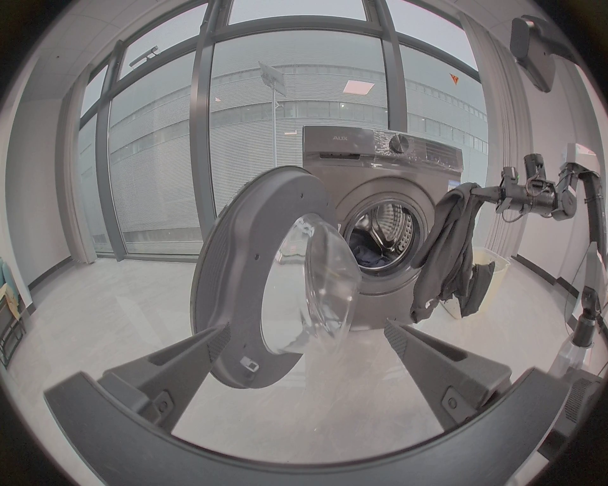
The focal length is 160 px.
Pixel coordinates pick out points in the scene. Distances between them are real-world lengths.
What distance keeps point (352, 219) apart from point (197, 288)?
1.576ft

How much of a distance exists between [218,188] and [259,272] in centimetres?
129.2

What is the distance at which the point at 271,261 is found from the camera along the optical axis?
8.49 inches

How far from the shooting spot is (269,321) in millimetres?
219

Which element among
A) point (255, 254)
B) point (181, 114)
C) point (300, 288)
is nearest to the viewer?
point (255, 254)

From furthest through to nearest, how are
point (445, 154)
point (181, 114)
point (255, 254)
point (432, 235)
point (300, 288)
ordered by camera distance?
point (181, 114) > point (445, 154) > point (432, 235) > point (300, 288) > point (255, 254)

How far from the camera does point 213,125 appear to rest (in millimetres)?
1031

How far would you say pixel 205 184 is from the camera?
1.13m

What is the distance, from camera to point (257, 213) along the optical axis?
180 mm

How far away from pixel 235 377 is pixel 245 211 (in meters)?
0.22

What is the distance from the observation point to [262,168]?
1.16m

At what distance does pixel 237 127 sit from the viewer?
1.05 metres

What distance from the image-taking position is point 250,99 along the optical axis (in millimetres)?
965

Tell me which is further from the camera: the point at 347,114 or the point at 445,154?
the point at 347,114

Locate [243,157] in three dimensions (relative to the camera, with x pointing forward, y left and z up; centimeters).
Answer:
(113.0, 45.7, 64.9)

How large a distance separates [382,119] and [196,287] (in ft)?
4.86

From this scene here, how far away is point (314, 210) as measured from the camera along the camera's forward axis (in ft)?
1.03

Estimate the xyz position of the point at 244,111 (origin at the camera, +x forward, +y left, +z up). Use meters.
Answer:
(1.000, 0.443, 0.988)

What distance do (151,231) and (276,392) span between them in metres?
1.84

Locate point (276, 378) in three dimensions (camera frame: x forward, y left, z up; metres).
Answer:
(0.270, 0.054, -0.276)

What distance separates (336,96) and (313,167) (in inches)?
39.28

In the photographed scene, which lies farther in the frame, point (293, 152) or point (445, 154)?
point (293, 152)

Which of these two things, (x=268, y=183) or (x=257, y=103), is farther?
(x=257, y=103)
